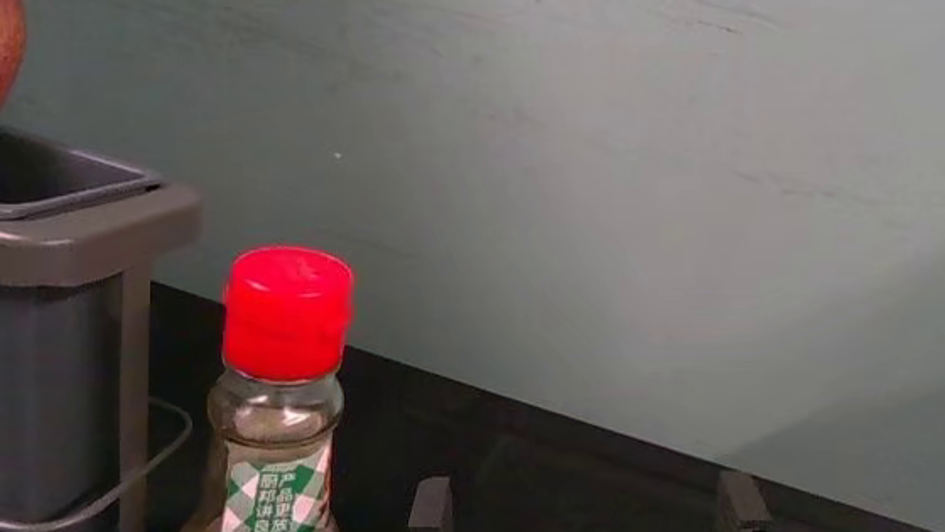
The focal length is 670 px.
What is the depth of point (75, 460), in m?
0.20
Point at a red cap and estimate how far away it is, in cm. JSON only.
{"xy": [287, 293], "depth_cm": 16.4}
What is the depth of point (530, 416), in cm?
42.5
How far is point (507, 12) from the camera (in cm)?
68.0
